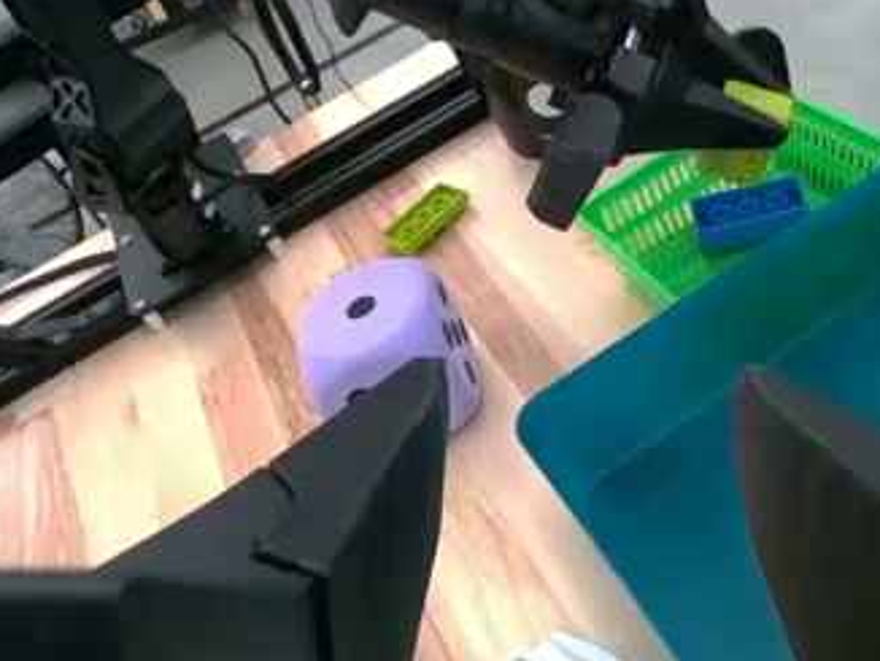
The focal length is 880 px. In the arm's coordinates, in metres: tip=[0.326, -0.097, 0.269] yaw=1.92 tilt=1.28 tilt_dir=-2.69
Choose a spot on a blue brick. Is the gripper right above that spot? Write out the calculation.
Blue brick: pixel (719, 225)
Spot straight below the gripper: below the image
Gap right in the image: about 0.030 m
Gap up in the image: about 0.328 m
Image right, in the arm's axes = (cos(yaw), sin(yaw)) = (cos(1.92), sin(1.92)) = (-0.342, 0.940)
Image up, in the arm's axes = (-sin(yaw), cos(yaw)) = (-0.940, -0.342)
Move = gap right * image right + gap up * image up = 0.030 * (-0.342, 0.940) + 0.328 * (-0.940, -0.342) = (-0.319, -0.084) m
Target = tip + move = (0.326, -0.097) + (-0.319, -0.084) = (0.007, -0.181) m
Distance to move = sqrt((-0.319)^2 + (-0.084)^2) = 0.330 m
Lined up (within 0.02 m)? 0.330 >= 0.02, so no
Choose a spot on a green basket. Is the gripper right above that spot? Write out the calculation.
Green basket: pixel (635, 214)
Spot straight below the gripper: below the image
Gap right in the image: about -0.015 m
Gap up in the image: about 0.348 m
Image right, in the arm's axes = (cos(yaw), sin(yaw)) = (cos(1.92), sin(1.92)) = (-0.342, 0.940)
Image up, in the arm's axes = (-sin(yaw), cos(yaw)) = (-0.940, -0.342)
Move = gap right * image right + gap up * image up = -0.015 * (-0.342, 0.940) + 0.348 * (-0.940, -0.342) = (-0.322, -0.133) m
Target = tip + move = (0.326, -0.097) + (-0.322, -0.133) = (0.004, -0.230) m
Distance to move = sqrt((-0.322)^2 + (-0.133)^2) = 0.348 m
Lined up (within 0.02 m)? 0.348 >= 0.02, so no
